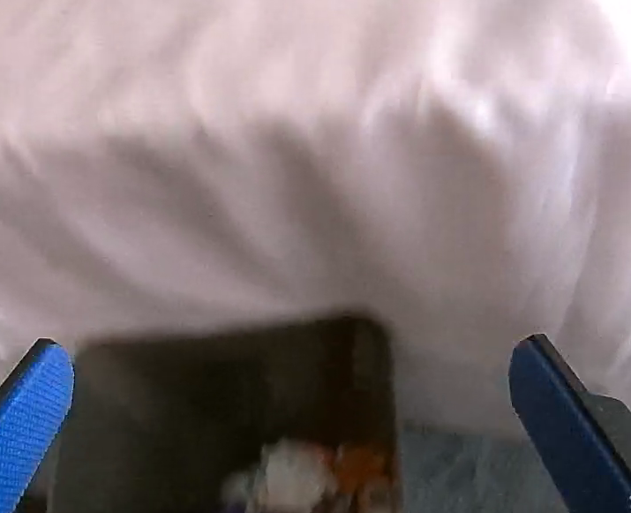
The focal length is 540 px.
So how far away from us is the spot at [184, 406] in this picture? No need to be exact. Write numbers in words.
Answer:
Sixteen inches.
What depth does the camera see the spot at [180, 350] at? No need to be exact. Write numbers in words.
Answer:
Twelve inches.
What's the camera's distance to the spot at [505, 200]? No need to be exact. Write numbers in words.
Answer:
Six inches.
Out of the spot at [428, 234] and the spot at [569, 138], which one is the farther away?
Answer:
The spot at [428, 234].
